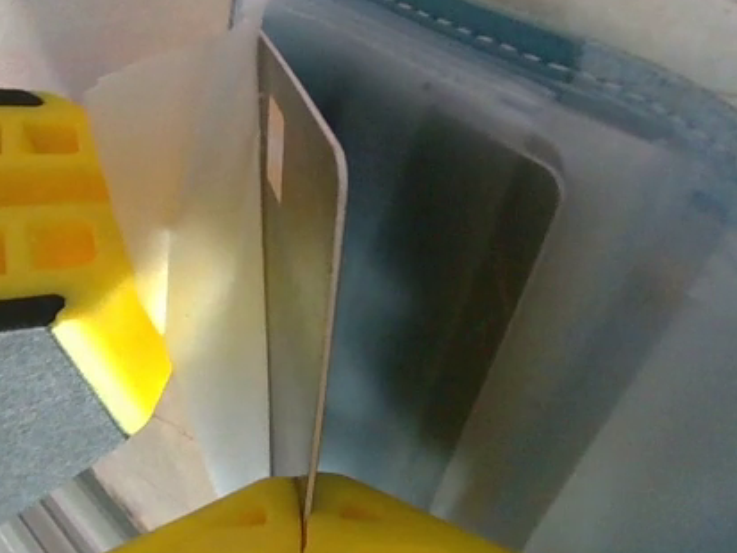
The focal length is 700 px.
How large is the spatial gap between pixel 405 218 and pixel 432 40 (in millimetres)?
26

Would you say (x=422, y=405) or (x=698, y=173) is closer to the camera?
(x=698, y=173)

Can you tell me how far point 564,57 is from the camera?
8.2cm

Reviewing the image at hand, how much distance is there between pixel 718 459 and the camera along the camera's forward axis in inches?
3.38

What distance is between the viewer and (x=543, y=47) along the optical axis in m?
0.083

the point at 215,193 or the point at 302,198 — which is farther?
the point at 215,193

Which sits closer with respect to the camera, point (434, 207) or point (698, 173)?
point (698, 173)

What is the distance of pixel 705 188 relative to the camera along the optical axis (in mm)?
78

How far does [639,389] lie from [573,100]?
0.036 metres

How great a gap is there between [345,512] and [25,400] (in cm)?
5.3

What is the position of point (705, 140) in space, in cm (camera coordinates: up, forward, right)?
(1.4, 7.6, 3.5)

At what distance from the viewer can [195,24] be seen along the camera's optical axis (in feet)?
0.399

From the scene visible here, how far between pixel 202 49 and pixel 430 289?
5.0 cm

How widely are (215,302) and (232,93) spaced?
33mm

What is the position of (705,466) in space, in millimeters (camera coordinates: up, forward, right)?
(-22, 87, 39)

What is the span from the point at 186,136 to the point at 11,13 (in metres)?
0.097

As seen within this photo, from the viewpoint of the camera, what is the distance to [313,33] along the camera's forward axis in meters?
0.103

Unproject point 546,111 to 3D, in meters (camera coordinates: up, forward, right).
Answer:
(0.020, 0.086, 0.021)

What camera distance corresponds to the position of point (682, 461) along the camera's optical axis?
0.291 feet

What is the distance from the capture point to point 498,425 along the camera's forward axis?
0.104m

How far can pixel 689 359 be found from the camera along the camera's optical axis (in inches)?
3.31
